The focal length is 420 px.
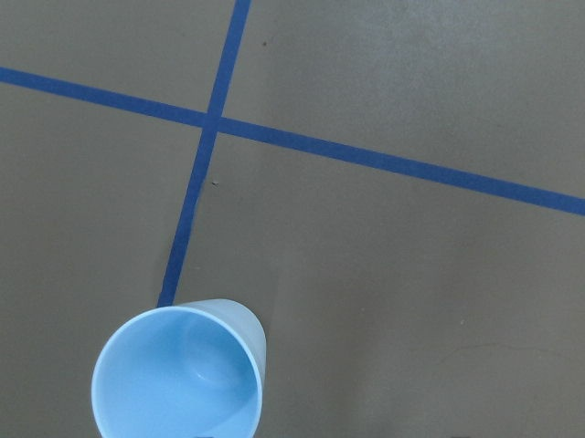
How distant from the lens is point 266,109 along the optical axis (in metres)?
0.27

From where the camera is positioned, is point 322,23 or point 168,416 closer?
point 168,416

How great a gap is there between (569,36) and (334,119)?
0.491ft

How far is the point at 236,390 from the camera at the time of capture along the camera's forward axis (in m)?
0.26

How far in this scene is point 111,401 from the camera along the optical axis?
0.638 ft

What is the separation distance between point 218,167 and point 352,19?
12.6 cm

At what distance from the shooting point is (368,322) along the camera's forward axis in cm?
26.1

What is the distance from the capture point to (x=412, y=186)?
0.853ft

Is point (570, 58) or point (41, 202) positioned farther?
point (41, 202)

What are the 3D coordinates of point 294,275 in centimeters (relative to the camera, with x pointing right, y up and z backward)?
(0.1, -3.6, -26.5)

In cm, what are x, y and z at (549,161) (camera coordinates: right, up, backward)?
(15.5, 3.4, -25.4)

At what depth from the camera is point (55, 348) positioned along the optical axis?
0.28m

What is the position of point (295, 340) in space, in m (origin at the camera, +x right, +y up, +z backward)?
(0.002, -0.077, -0.264)

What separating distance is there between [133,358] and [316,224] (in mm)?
127

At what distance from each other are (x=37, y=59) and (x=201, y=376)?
235 mm

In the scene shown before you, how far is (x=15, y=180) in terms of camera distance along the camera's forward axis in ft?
0.92

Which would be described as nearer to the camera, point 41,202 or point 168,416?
point 168,416

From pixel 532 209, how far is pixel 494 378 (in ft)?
0.34

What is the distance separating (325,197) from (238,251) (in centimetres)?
6.5

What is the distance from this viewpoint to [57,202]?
0.913 feet

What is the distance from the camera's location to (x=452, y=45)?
0.26 meters

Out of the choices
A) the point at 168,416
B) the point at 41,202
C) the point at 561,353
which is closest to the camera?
the point at 168,416

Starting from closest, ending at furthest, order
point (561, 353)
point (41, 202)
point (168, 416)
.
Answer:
1. point (168, 416)
2. point (561, 353)
3. point (41, 202)
